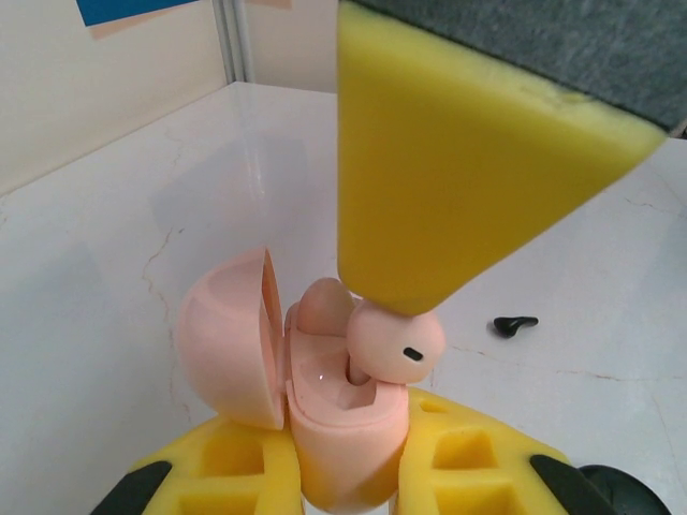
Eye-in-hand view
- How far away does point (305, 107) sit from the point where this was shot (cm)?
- Approximately 64.2 centimetres.
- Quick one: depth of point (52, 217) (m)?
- Approximately 0.417 metres.
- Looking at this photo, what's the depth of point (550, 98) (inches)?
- Approximately 1.6 inches.
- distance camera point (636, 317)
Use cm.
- Approximately 30.2 centimetres.
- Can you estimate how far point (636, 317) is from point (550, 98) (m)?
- Approximately 0.330 metres.
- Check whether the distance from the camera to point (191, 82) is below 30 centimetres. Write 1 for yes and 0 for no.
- 0
